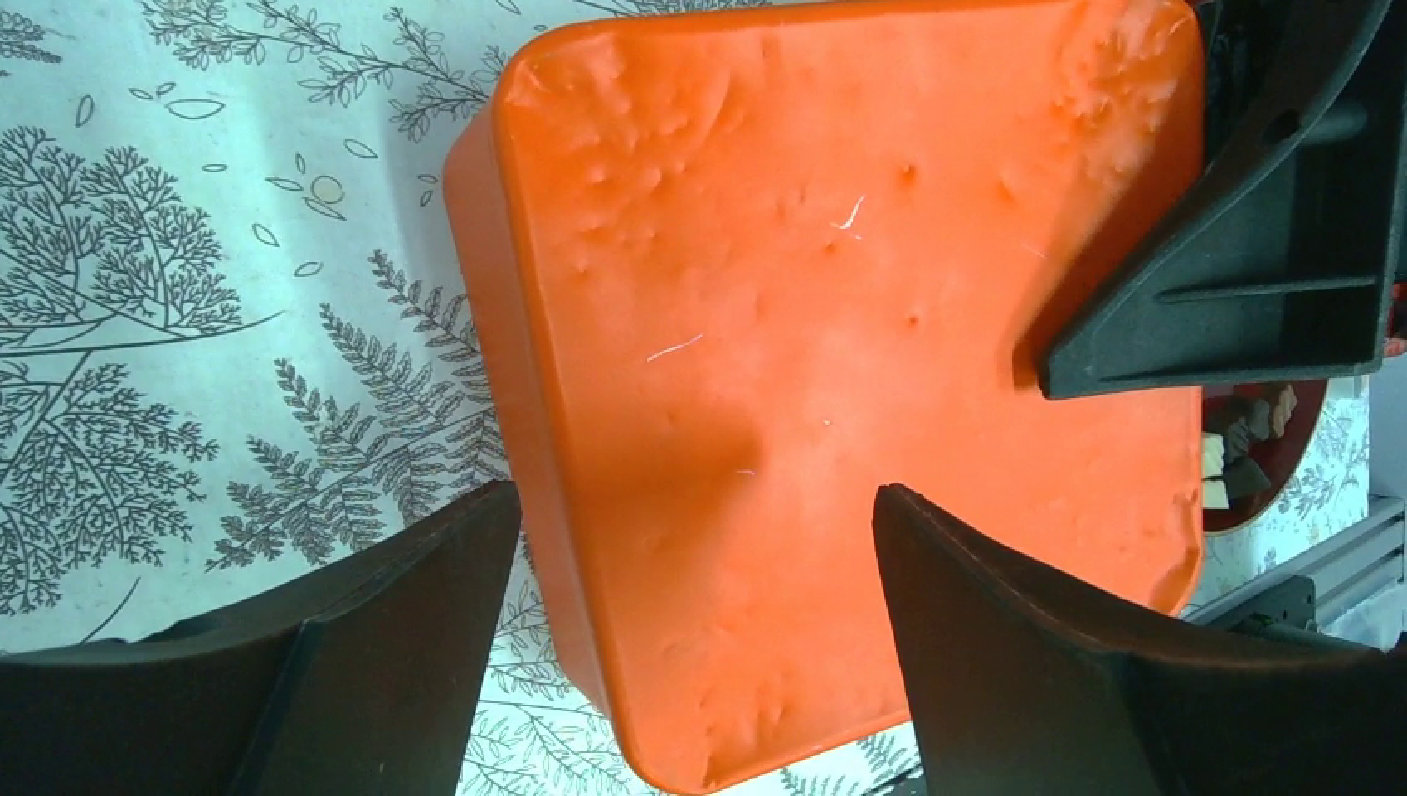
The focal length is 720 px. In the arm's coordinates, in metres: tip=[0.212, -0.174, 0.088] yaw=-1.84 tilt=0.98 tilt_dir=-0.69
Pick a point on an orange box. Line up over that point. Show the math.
Orange box: at (798, 203)
Spot straight below the gripper: (672, 489)
Offset right in the image ≈ 0.024 m
Offset up in the image ≈ 0.064 m
Image right, in the arm's axes = (cos(yaw), sin(yaw)) = (cos(-1.84), sin(-1.84)) = (-0.266, -0.964)
Image up, in the arm's axes = (-sin(yaw), cos(yaw)) = (0.964, -0.266)
Move = offset right × image right + offset up × image up = 0.024 × (-0.266, -0.964) + 0.064 × (0.964, -0.266) = (0.055, -0.040) m
Target = tip + move = (0.212, -0.174) + (0.055, -0.040) = (0.267, -0.214) m
Distance to move = √(0.055² + (-0.040)²) = 0.068 m
Lined up already (within 0.02 m)? 0.068 ≥ 0.02, so no
